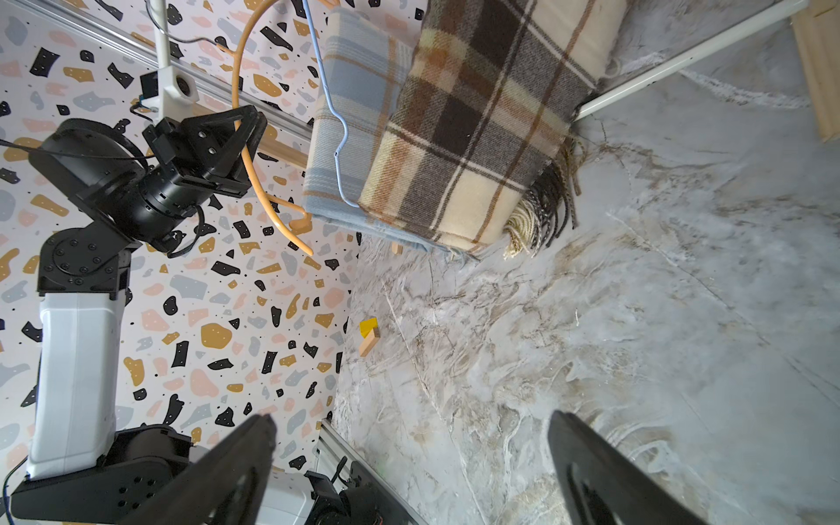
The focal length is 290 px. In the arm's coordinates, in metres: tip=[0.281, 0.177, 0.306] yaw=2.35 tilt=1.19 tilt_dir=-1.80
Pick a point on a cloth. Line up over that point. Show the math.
Cloth: pixel (509, 66)
Going straight down, the gripper lands at: (683, 418)
Gap right in the picture ≈ -0.009 m
Gap up in the picture ≈ 0.296 m
Picture right, in the arm's axes = (cos(yaw), sin(yaw)) = (cos(2.35), sin(2.35)) = (-0.703, 0.711)
Picture up, in the arm's axes = (-sin(yaw), cos(yaw)) = (-0.711, -0.703)
Move = gap right * picture right + gap up * picture up = -0.009 * (-0.703, 0.711) + 0.296 * (-0.711, -0.703) = (-0.204, -0.214) m
New position = tip + move = (0.281, 0.177) + (-0.204, -0.214) = (0.077, -0.037) m
Distance to move = sqrt((-0.204)^2 + (-0.214)^2) = 0.296 m
Lined up before the move (within 0.02 m)? 0.296 >= 0.02, so no
